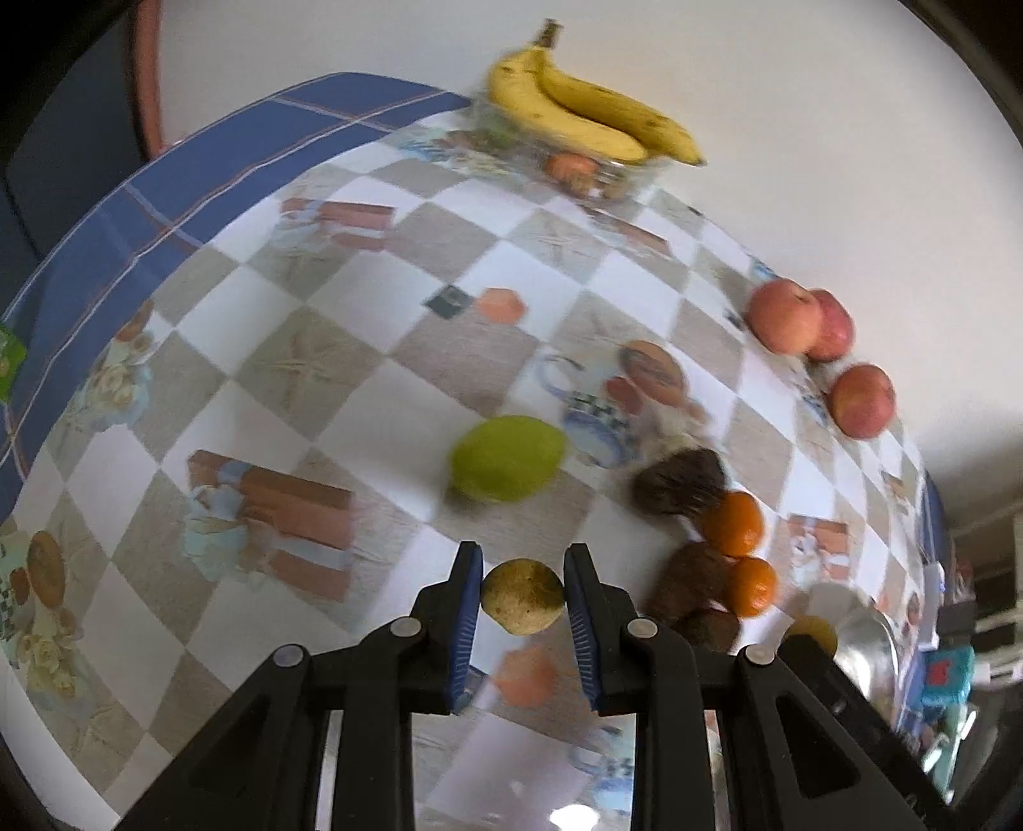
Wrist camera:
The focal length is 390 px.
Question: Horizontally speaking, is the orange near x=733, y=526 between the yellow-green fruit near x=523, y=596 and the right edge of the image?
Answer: yes

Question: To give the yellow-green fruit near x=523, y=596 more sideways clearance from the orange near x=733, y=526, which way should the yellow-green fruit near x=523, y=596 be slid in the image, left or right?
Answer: left

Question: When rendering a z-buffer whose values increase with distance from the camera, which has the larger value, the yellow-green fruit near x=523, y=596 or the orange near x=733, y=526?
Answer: the orange

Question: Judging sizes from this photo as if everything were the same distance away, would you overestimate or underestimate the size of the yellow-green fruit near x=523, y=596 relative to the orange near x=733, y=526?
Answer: overestimate

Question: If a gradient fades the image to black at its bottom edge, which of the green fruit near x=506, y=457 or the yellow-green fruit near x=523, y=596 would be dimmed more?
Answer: the yellow-green fruit

